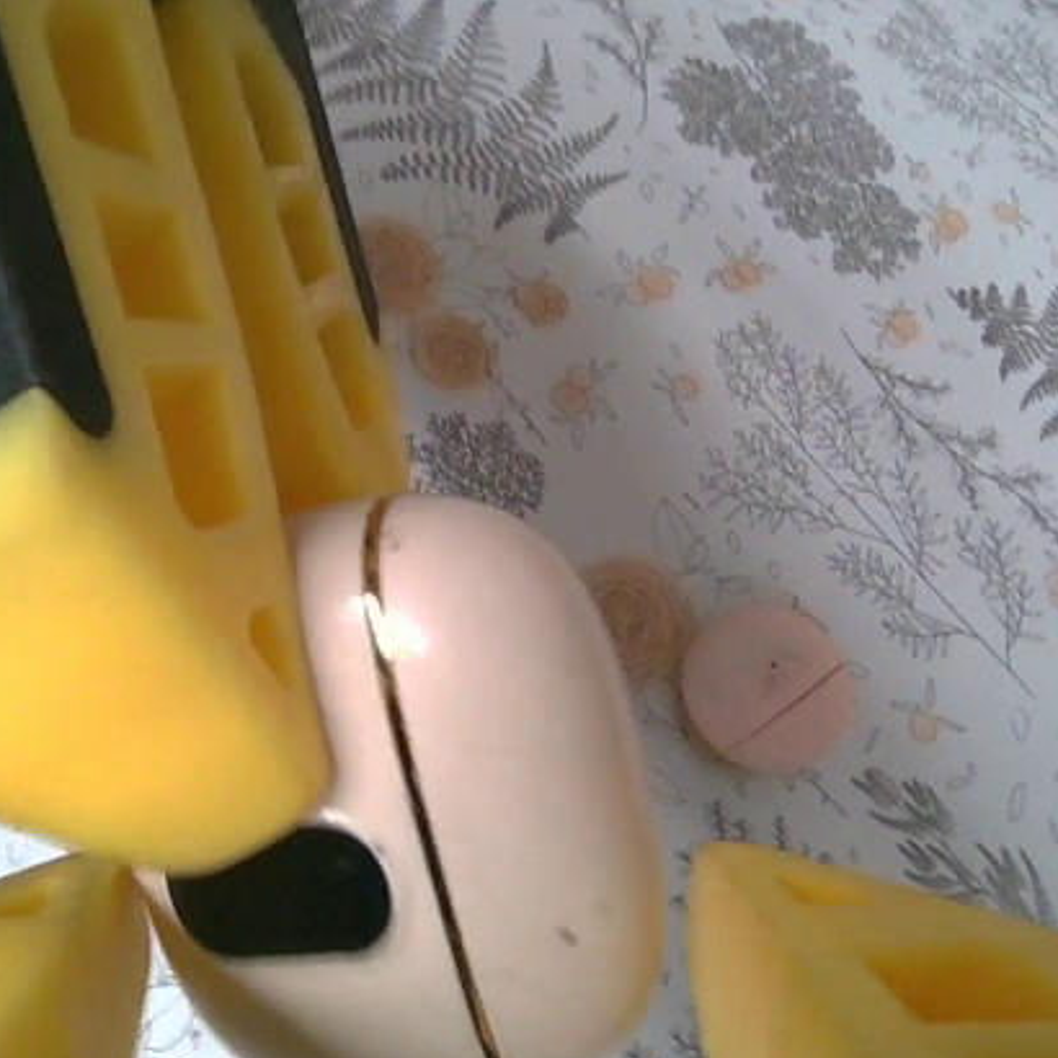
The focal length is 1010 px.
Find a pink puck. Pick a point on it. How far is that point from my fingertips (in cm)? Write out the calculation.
Where the fingertips would meet: at (420, 896), depth ≈ 9.3 cm
Pink puck: at (765, 674), depth ≈ 29.0 cm
Forward = object depth - fingertip depth = 29.0 - 9.3 = 19.7 cm
Right of the fingertips ≈ 10.2 cm
Down from the fingertips ≈ 1.1 cm
Straight-line distance = √(forward² + right² + down²) = √(19.7² + 10.2² + 1.1²) = 22.2 cm
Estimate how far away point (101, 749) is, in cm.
6.2
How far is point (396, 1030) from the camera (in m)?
0.079
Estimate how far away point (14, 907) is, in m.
0.080
